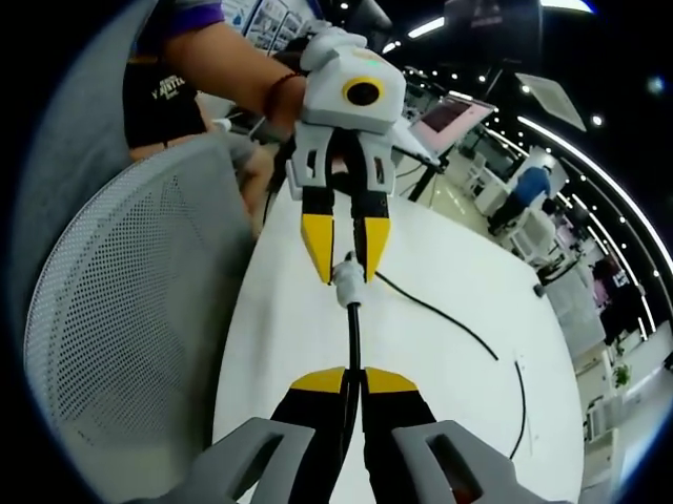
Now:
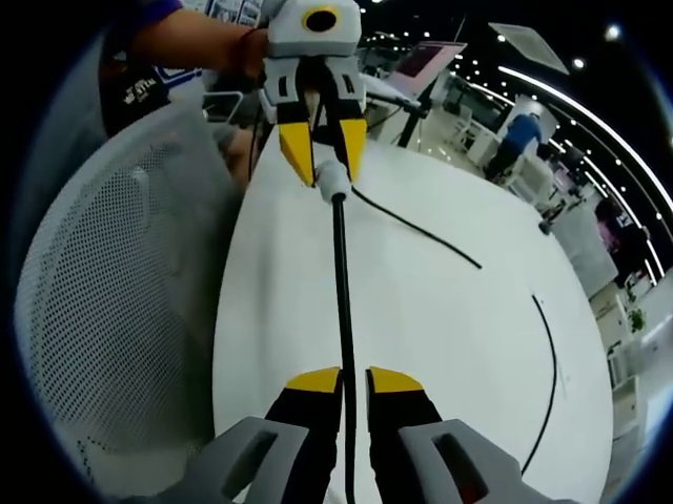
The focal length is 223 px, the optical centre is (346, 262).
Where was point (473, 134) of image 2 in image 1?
[484, 182]
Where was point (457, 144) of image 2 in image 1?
[467, 190]
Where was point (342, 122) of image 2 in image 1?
[367, 219]
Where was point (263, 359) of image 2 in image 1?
[262, 407]
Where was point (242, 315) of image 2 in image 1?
[246, 364]
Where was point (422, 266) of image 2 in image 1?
[415, 334]
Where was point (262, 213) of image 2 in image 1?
[273, 263]
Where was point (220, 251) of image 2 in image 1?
[228, 293]
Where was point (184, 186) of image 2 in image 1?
[201, 226]
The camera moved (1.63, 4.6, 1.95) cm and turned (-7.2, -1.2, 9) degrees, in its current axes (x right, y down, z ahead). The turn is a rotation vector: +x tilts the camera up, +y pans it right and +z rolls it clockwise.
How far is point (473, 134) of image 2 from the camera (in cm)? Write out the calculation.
In image 1: (484, 182)
Lens distortion: too large to triangulate
Estimated depth ≈ 294.9 cm
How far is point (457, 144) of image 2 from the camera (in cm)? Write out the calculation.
In image 1: (467, 190)
Lens distortion: too large to triangulate
Estimated depth ≈ 329.2 cm
